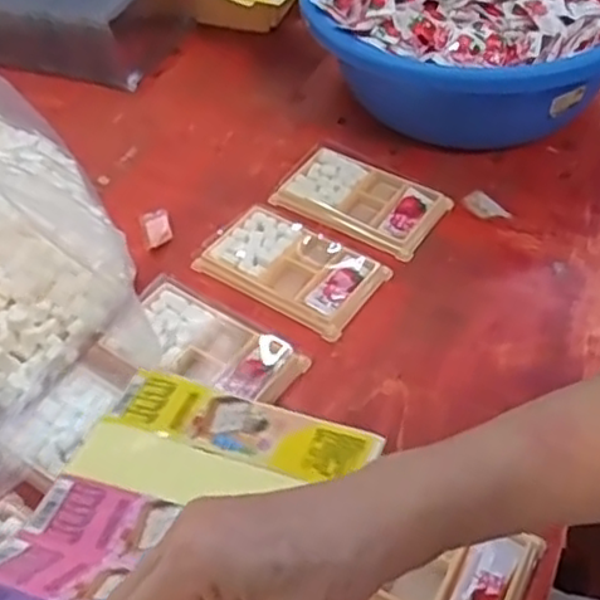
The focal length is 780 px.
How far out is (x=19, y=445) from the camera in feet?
1.741

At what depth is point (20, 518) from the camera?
0.508 m

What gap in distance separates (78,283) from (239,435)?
0.187 metres

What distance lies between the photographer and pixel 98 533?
0.478m

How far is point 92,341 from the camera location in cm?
58.7

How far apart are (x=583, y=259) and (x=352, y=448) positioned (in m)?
0.255

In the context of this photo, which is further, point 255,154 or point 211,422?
point 255,154

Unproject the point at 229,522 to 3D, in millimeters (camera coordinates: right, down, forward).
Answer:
(-25, 83, 312)

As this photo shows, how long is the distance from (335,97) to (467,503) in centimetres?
53.2

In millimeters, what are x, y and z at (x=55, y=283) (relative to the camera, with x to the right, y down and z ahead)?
(-178, -15, 609)

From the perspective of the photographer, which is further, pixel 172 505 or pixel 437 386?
pixel 437 386

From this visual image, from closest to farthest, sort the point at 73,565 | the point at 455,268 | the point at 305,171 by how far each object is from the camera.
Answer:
1. the point at 73,565
2. the point at 455,268
3. the point at 305,171

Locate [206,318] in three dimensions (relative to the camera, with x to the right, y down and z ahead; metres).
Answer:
(-0.065, 0.012, 0.584)

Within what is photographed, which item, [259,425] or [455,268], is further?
[455,268]

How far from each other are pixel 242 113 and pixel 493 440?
51.7cm

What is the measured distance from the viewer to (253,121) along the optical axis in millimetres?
758

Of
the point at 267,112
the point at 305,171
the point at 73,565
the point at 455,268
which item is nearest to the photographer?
the point at 73,565

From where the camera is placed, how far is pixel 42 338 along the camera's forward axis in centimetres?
58.7

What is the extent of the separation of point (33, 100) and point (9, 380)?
1.140 ft

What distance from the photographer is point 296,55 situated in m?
0.833

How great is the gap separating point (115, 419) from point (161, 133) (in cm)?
32.4

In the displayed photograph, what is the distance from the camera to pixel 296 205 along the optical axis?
672 millimetres

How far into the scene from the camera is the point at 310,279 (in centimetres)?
60.8
